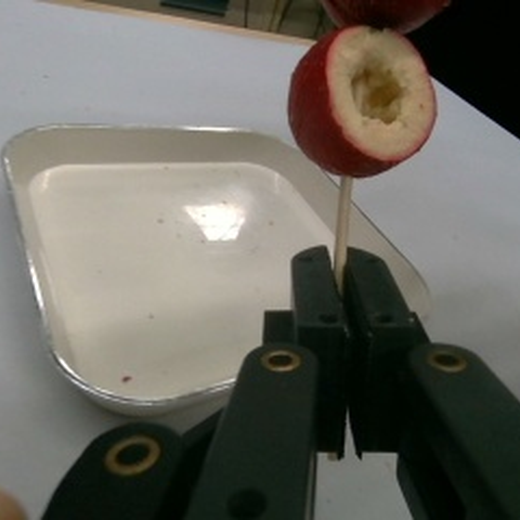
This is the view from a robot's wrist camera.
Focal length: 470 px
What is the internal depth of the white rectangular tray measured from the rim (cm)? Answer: 1.6 cm.
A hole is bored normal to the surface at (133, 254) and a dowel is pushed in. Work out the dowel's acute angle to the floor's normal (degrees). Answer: 1 deg.
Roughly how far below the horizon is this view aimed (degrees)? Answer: 39 deg.
